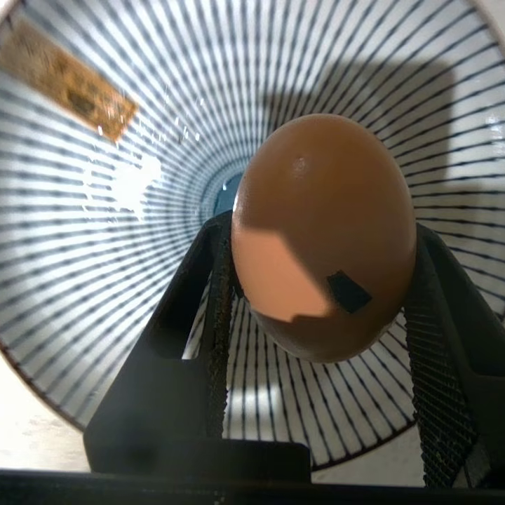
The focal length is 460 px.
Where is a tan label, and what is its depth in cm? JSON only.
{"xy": [31, 58], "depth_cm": 12.4}
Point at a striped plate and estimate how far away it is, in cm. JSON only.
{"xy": [81, 209], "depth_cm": 14.4}
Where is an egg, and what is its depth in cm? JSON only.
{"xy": [325, 232], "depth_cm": 8.9}
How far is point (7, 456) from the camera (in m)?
0.171
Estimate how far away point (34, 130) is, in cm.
13.3
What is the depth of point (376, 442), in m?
0.161
